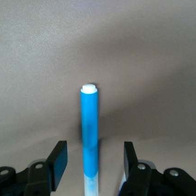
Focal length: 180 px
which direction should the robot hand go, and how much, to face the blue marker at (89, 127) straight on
The move is 0.7 cm to the left and 1.9 cm up.

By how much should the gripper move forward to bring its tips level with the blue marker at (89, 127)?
1.1 cm more.

